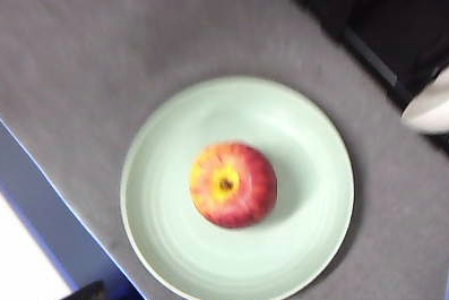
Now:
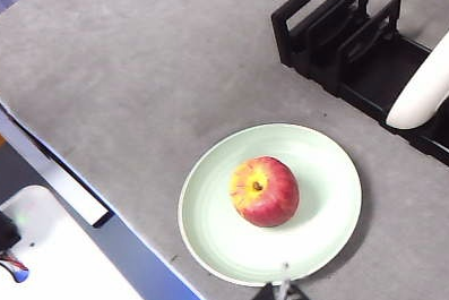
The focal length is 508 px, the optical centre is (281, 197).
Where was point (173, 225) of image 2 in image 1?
[114, 201]
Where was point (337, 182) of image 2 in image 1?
[325, 174]
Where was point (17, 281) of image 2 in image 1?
out of view
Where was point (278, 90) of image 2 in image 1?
[263, 21]
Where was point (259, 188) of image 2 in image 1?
[228, 187]
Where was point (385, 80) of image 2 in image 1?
[403, 34]
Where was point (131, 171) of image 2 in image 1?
[59, 113]
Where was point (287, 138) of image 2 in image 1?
[269, 103]
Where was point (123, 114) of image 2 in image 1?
[49, 23]
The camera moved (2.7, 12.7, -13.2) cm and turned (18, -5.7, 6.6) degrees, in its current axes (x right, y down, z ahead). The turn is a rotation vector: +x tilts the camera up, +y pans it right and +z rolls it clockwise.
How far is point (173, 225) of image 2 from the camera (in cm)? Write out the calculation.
Same point in image 1: (114, 201)
Lens distortion: small
With the camera's turn undone = (114, 201) rotated by (-18, 5.7, -6.6) degrees = (172, 381)
Shift in y = 381 - 225 = 156 px
Pixels from centre = 381 - 197 = 184 px
Depth = (focal length * move down - pixels from centre * move ahead) / shift = (508 * 12.7 - 184 * (-13.2)) / 156 = (6451.6 - (-2428.8)) / 156 = 8880.4 / 156 = 56.9 cm
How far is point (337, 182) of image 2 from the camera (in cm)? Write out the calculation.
Same point in image 1: (325, 174)
Lens distortion: small
With the camera's turn undone = (325, 174) rotated by (-18, 5.7, -6.6) degrees = (386, 329)
Shift in y = 329 - 182 = 147 px
Pixels from centre = 329 - 197 = 132 px
Depth = (focal length * move down - pixels from centre * move ahead) / shift = (508 * 12.7 - 132 * (-13.2)) / 147 = (6451.6 - (-1742.4)) / 147 = 8194 / 147 = 55.7 cm
